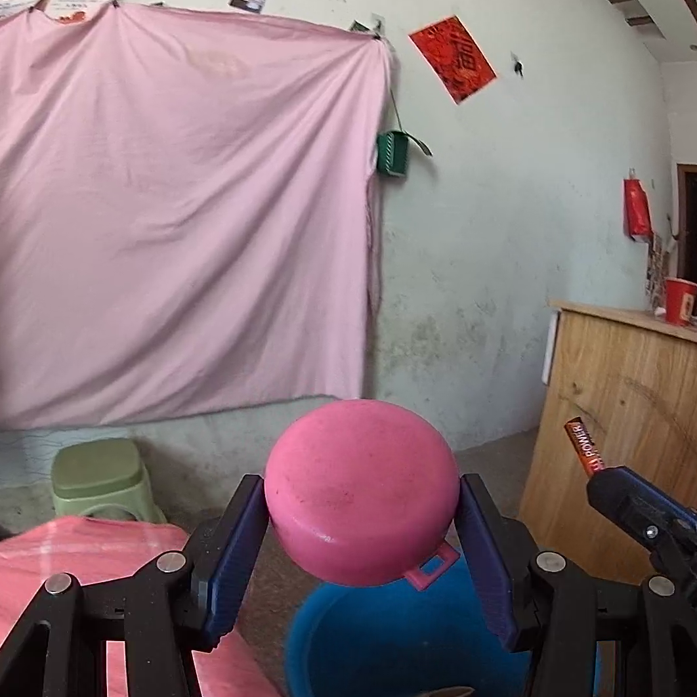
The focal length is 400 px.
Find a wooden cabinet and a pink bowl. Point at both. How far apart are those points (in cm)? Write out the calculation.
Wooden cabinet: pixel (651, 424), depth ≈ 46.6 cm
Pink bowl: pixel (359, 493), depth ≈ 9.3 cm
Gap in the image plane ≈ 42.6 cm
Depth gap = 46.6 - 9.3 = 37.3 cm
Straight-line distance = √(gap in the image plane² + depth gap²) = √(42.6² + 37.3²) = 56.6 cm
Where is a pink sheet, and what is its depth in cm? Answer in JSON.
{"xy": [119, 214], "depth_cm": 76.3}
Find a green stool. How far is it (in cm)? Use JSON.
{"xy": [103, 480], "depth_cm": 71.2}
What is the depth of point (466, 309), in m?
1.419
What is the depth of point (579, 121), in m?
1.499
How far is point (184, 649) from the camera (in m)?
0.053
